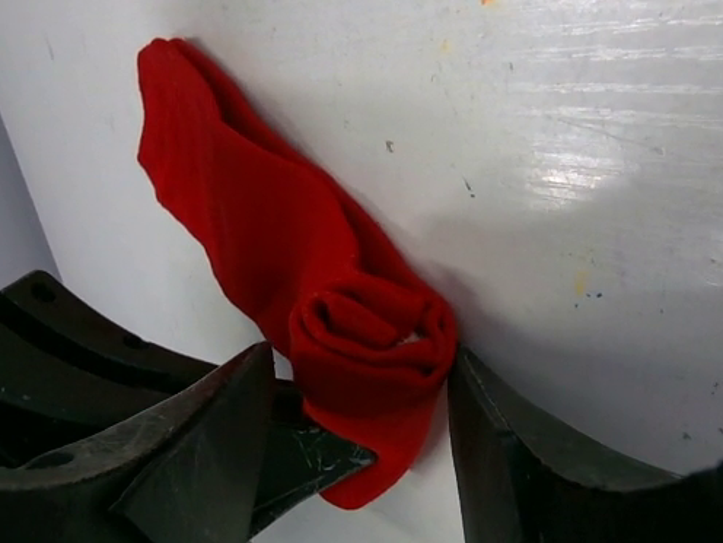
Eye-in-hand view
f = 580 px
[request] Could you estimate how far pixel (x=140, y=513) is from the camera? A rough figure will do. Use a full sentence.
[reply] From the lens, pixel (x=140, y=513) is about 7 centimeters away.
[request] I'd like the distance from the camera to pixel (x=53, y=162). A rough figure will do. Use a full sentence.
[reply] Pixel (x=53, y=162) appears at a camera distance of 43 centimeters.
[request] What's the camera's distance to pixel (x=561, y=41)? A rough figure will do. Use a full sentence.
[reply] The depth of pixel (x=561, y=41) is 10 centimeters.
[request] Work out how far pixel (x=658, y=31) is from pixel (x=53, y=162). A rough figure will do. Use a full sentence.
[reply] Going straight from pixel (x=658, y=31) to pixel (x=53, y=162) covers 44 centimeters.
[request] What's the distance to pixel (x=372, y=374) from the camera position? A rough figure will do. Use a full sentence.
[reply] Pixel (x=372, y=374) lies at roughly 14 centimeters from the camera.
